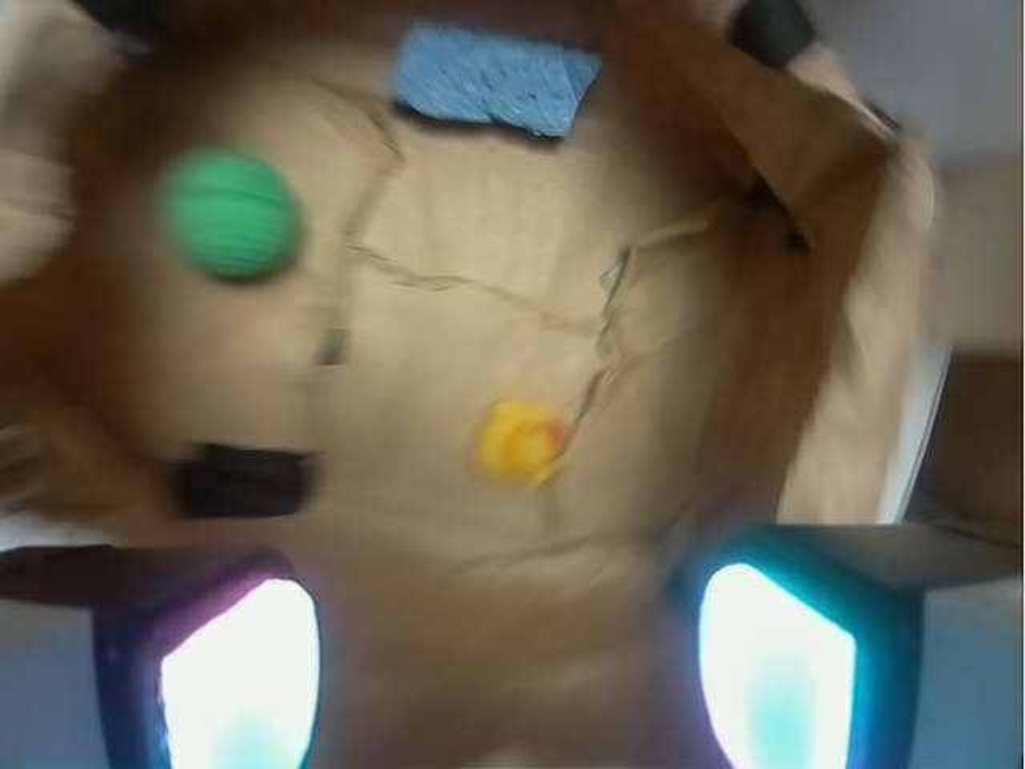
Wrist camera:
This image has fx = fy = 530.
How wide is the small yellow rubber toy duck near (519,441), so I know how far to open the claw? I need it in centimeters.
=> I'd say 3.4 cm.
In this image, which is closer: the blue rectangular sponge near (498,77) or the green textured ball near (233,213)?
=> Pretty sure it's the green textured ball.
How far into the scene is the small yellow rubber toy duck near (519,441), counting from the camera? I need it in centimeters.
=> 21.9 cm from the camera.
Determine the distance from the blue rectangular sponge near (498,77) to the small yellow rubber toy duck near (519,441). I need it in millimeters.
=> Roughly 136 mm.
